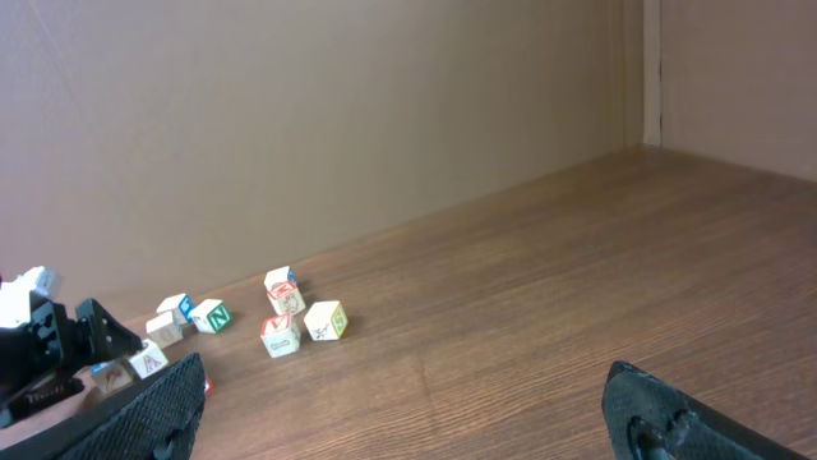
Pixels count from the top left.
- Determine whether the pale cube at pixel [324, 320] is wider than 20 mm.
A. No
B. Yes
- B. Yes
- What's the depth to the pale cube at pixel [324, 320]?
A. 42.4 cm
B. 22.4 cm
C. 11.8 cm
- A. 42.4 cm
